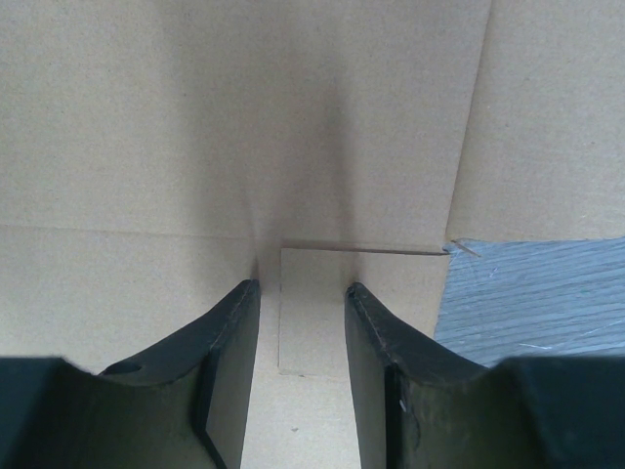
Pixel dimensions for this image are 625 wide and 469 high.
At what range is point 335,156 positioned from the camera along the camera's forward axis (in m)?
0.13

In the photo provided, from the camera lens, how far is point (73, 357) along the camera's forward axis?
170 millimetres

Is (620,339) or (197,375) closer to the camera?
(197,375)

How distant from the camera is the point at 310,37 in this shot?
120mm

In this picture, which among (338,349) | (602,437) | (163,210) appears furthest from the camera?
(338,349)

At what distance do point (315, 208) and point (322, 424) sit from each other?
0.328 feet

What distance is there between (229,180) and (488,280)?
0.10 m

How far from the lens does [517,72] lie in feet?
0.40

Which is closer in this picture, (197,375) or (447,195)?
(197,375)

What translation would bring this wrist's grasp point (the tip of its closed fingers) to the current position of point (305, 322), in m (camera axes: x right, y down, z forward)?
(0.002, 0.014, 0.011)

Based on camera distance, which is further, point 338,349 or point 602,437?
point 338,349

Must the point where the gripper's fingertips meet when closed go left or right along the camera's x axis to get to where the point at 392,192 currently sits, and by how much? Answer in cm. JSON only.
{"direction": "right", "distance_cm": 3.1}

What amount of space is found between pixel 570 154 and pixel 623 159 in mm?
17

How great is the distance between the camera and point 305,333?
0.16 meters

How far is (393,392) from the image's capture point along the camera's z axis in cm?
6.6

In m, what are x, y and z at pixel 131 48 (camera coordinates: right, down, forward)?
(-0.053, -0.054, 0.122)

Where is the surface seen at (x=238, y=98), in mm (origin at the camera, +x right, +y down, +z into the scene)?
(-22, -41, 127)

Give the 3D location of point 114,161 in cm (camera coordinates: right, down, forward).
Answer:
(-6.4, -2.4, 13.6)

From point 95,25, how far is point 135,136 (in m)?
0.03

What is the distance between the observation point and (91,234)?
147 mm

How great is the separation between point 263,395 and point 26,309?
0.10 m

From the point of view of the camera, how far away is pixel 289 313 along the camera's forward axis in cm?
15.8

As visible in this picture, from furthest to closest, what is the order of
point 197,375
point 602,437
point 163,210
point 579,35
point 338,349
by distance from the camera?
point 338,349
point 163,210
point 579,35
point 197,375
point 602,437

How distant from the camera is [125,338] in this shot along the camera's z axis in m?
0.17

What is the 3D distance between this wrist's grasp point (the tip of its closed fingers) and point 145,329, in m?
0.07

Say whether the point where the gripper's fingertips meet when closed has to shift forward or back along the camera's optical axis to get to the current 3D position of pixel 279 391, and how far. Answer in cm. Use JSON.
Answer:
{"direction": "forward", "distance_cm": 2.6}

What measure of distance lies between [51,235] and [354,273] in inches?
4.27
